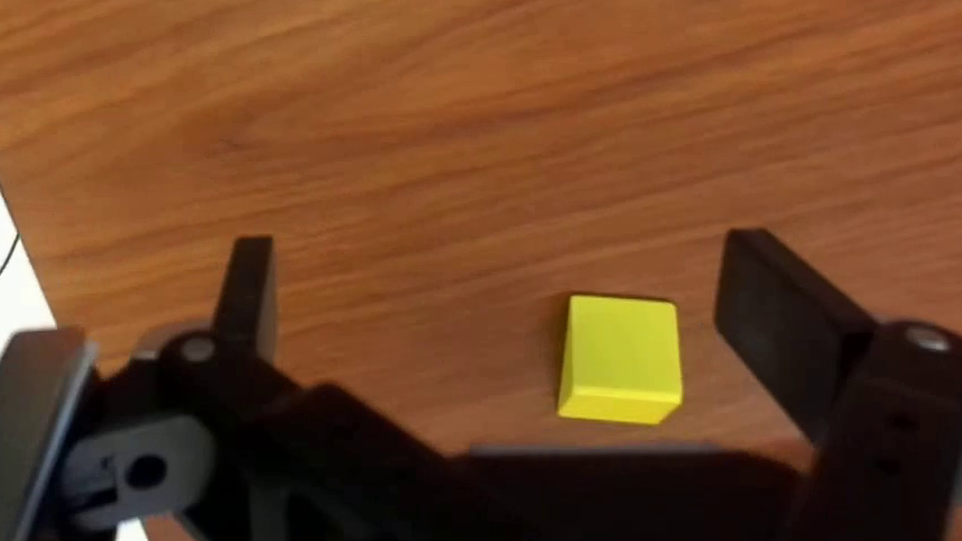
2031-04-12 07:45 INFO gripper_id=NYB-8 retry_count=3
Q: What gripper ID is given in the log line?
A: The gripper ID in the log line is NYB-8.
Q: What does the yellow block seen at (x=623, y=351) measure across, in cm? Round it.
A: 3 centimeters or so.
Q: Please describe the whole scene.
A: The camera looks down on a brown surface with streaky grain, where a small yellow block rests right of centre. Dark gripper parts reach in from the lower left and the right, with a grey piece at the lower left. A bit of something white shows at the left edge.
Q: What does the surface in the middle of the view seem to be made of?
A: It seems to be wood, or a laminate with a wood-grain pattern.
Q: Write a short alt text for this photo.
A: A yellow block sits on a wood-grain surface between the dark fingers of a gripper.
